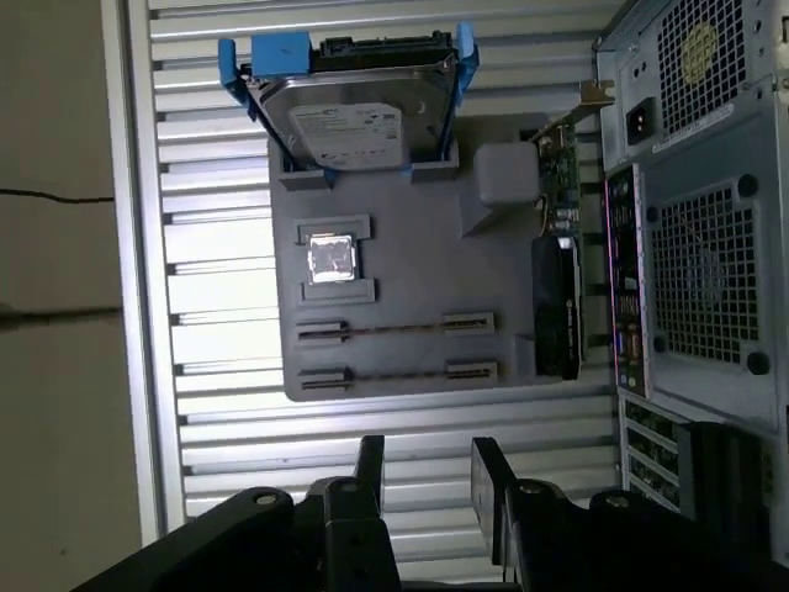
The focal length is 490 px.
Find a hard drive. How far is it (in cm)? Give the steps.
Position in the image: (343, 105)
Endpoints: (245, 106), (462, 94)
Span in pixels = √((462 - 245)² + (106 - 94)²) = 217 px
Real span ≈ 10.9 cm
Depth = focal length × real span / span in pixels = 490 × 10.9 / 217 = 24.6 cm
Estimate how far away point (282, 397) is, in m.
0.379
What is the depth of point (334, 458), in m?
0.380
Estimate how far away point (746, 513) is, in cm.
22.6
